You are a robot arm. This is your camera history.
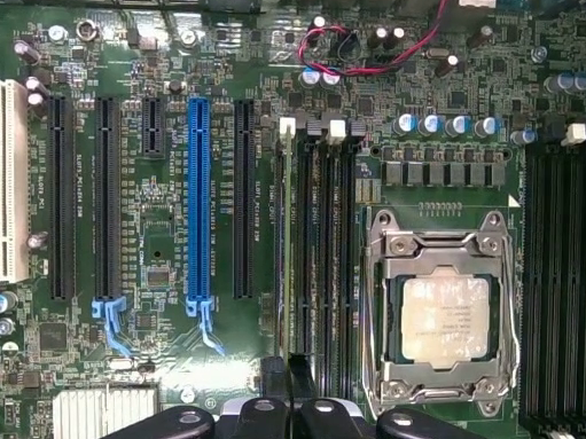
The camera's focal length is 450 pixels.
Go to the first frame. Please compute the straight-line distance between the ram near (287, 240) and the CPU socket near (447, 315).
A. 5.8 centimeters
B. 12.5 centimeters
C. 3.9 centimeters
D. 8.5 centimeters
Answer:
D. 8.5 centimeters
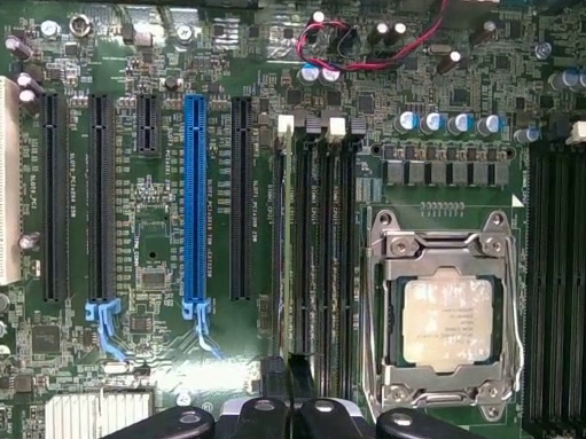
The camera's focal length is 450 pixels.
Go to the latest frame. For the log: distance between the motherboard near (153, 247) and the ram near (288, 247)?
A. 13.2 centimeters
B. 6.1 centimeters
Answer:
B. 6.1 centimeters
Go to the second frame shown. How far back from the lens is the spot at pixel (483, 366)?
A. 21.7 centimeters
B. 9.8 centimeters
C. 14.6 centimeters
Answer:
A. 21.7 centimeters
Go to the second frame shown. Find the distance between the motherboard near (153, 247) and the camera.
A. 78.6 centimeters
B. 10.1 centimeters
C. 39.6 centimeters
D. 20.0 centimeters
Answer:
D. 20.0 centimeters
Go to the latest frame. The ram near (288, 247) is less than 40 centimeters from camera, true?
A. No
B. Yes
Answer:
B. Yes
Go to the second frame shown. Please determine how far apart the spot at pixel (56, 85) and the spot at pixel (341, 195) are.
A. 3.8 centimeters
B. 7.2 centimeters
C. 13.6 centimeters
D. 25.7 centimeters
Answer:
C. 13.6 centimeters
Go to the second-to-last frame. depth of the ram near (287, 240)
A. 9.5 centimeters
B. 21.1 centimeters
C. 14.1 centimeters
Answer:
B. 21.1 centimeters
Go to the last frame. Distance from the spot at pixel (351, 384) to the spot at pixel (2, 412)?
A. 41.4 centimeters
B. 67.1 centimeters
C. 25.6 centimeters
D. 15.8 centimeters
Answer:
D. 15.8 centimeters
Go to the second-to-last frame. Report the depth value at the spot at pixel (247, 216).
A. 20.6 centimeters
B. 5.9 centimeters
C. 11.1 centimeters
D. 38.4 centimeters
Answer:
A. 20.6 centimeters
